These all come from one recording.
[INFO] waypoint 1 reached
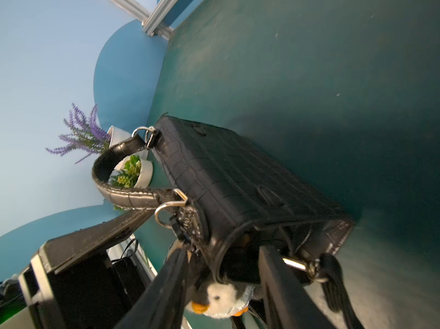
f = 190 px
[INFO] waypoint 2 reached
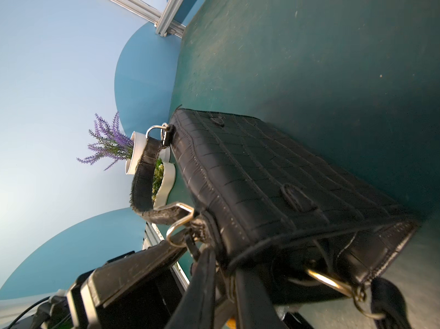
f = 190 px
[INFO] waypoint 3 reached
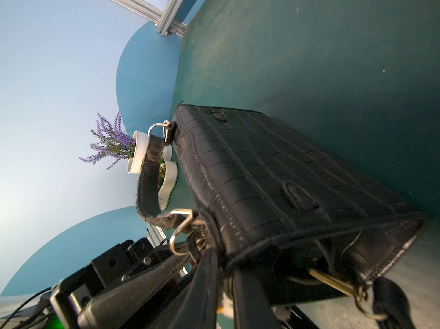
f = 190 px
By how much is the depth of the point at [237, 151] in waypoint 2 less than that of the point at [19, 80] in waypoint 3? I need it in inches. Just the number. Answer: 15.9
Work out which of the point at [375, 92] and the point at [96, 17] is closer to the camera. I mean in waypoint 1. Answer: point at [375, 92]
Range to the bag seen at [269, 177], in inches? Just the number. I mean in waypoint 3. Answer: 4.9
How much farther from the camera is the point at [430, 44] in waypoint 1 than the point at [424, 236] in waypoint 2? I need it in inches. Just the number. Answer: 1.1
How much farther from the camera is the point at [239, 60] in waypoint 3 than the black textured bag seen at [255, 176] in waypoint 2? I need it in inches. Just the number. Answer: 9.2
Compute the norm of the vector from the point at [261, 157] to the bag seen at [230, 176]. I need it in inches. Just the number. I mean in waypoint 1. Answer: 3.5
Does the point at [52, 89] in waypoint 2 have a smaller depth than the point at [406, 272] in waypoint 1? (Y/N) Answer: N
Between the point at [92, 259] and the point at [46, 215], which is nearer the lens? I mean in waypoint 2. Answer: point at [46, 215]
